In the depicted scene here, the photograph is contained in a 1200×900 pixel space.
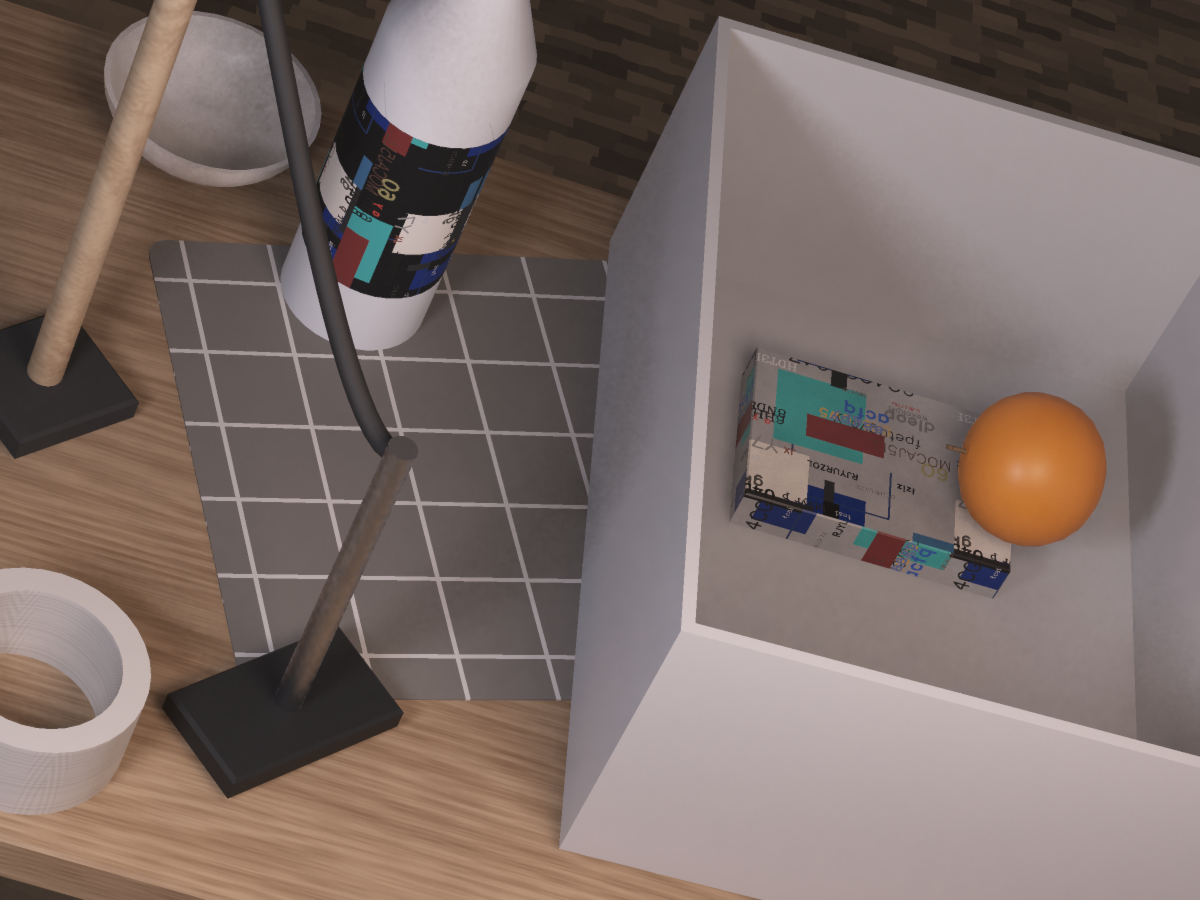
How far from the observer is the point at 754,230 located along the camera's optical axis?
2186 mm

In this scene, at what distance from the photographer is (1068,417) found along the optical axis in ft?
6.823

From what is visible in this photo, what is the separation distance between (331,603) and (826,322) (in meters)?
0.451

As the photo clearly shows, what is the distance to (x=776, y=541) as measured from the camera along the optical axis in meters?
2.103

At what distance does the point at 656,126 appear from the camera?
11.458ft

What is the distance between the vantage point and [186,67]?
2173 millimetres

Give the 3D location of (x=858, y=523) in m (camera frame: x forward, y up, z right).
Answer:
(2.095, -0.037, 0.129)

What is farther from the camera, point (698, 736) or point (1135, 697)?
point (1135, 697)

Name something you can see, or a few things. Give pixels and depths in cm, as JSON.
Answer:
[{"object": "box", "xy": [859, 473], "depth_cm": 211.8}]

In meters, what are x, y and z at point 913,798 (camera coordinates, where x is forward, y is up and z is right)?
(1.894, -0.158, 0.142)

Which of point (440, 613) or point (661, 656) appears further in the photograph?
point (440, 613)

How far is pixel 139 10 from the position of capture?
3.380 metres

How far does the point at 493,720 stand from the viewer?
197.5 centimetres

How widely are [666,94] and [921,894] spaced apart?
165.7 centimetres

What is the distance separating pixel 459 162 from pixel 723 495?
0.234 metres

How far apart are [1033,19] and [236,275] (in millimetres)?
1764

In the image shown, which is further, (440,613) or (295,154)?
(440,613)

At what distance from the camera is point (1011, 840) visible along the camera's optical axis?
1.912 metres
